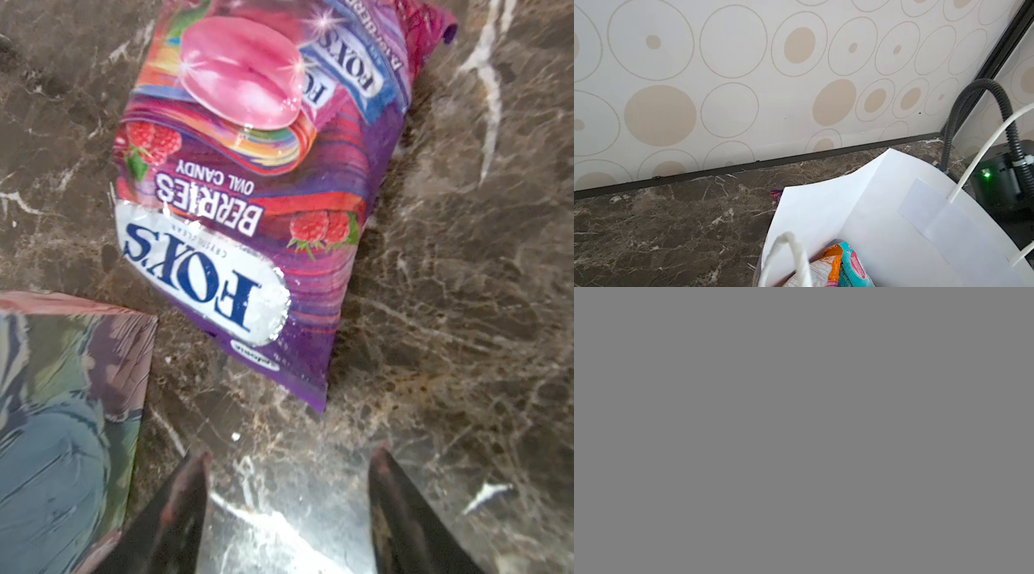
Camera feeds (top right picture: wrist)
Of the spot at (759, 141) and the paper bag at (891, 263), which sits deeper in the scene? Probably the spot at (759, 141).
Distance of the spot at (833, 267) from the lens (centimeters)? About 30.1 centimeters from the camera.
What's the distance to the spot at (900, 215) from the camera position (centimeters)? Depth: 27.5 centimeters.
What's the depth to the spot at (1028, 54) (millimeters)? About 731 millimeters from the camera.
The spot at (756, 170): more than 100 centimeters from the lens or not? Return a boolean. false
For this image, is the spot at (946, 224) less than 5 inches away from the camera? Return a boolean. false
